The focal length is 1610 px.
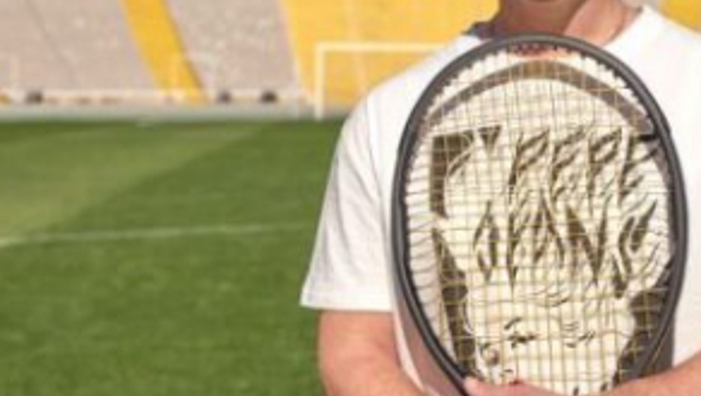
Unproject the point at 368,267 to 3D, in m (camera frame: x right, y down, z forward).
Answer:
(0.03, 0.12, 2.69)

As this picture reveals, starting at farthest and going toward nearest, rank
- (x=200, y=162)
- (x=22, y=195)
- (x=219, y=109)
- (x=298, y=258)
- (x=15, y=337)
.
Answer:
1. (x=219, y=109)
2. (x=200, y=162)
3. (x=22, y=195)
4. (x=298, y=258)
5. (x=15, y=337)

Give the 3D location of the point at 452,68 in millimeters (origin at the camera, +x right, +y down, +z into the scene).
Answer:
(162, -206, 2552)

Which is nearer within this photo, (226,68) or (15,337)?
(15,337)

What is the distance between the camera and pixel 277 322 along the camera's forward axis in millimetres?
10681

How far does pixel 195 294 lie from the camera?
11.9 meters

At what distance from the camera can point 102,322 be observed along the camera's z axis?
1076 cm

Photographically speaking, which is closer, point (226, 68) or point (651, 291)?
point (651, 291)

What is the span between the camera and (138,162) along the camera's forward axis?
25333 mm

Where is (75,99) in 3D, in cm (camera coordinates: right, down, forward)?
(-984, -354, 5838)

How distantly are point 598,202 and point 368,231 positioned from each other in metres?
0.41

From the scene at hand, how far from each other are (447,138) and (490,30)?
0.31 m

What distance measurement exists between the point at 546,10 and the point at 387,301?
550 mm

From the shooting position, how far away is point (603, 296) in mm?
2496

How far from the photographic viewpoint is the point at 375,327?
270 cm

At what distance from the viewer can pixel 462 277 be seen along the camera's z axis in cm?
254

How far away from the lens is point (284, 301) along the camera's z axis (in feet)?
38.1

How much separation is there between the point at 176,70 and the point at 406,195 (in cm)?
5924

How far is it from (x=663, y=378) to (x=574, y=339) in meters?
0.15

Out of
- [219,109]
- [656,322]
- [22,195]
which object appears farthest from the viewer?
[219,109]

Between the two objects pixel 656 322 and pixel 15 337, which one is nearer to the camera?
pixel 656 322

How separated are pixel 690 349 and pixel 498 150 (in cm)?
47

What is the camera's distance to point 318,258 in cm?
277
